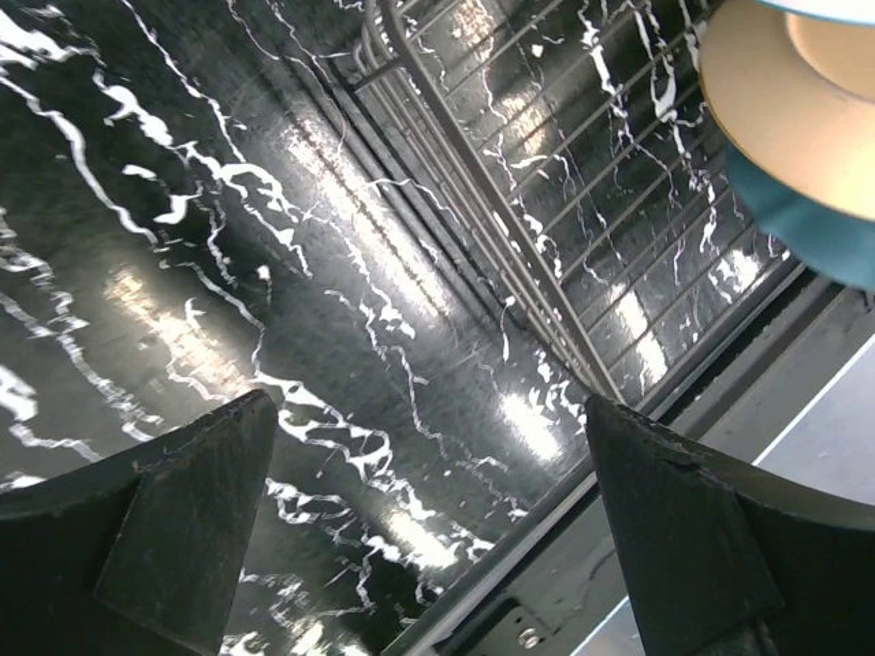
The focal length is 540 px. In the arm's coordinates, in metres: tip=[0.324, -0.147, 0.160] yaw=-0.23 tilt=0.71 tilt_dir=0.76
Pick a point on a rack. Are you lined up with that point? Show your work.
Rack: pixel (579, 183)
Going straight down, the gripper lands at: (315, 294)
Gap right in the image ≈ 0.163 m
Gap up in the image ≈ 0.057 m
Image right, in the arm's axes = (cos(yaw), sin(yaw)) = (cos(-0.23), sin(-0.23)) = (0.974, -0.228)
Image up, in the arm's axes = (-sin(yaw), cos(yaw)) = (0.228, 0.974)
Move = gap right × image right + gap up × image up = 0.163 × (0.974, -0.228) + 0.057 × (0.228, 0.974) = (0.172, 0.018) m
Target = tip + move = (0.324, -0.147) + (0.172, 0.018) = (0.496, -0.129) m
Length of the move = √(0.172² + 0.018²) = 0.173 m
Lined up (within 0.02 m)? 0.173 ≥ 0.02, so no
